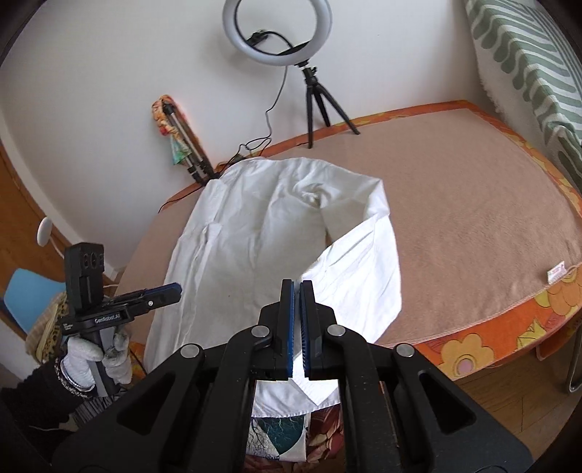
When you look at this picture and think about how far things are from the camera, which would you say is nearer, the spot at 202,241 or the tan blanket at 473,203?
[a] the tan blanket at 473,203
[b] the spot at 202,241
[a]
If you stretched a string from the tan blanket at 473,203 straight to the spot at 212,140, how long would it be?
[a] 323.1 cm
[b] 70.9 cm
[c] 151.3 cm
[b]
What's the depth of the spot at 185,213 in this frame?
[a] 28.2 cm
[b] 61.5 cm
[b]
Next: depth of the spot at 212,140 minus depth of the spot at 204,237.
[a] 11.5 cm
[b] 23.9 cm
[b]
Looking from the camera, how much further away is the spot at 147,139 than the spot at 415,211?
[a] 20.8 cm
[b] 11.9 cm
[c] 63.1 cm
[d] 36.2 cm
[d]
